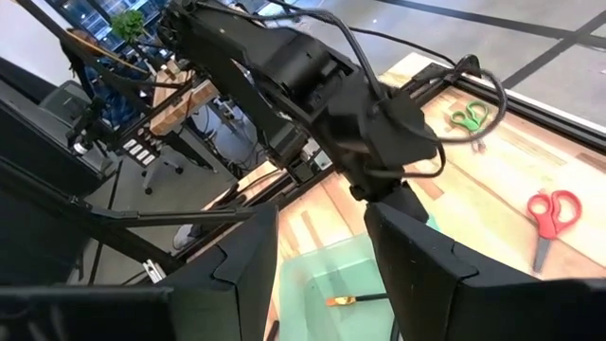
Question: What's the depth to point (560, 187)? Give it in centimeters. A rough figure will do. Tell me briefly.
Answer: It's 43 cm away.

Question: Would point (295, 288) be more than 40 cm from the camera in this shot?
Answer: Yes

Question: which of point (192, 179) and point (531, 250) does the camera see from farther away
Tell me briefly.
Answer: Point (192, 179), it's more distant.

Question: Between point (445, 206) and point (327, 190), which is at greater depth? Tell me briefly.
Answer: Probably point (327, 190).

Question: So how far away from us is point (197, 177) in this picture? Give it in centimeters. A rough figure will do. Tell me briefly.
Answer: About 269 cm.

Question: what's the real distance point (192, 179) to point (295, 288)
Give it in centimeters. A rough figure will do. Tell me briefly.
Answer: Looks like 238 cm.

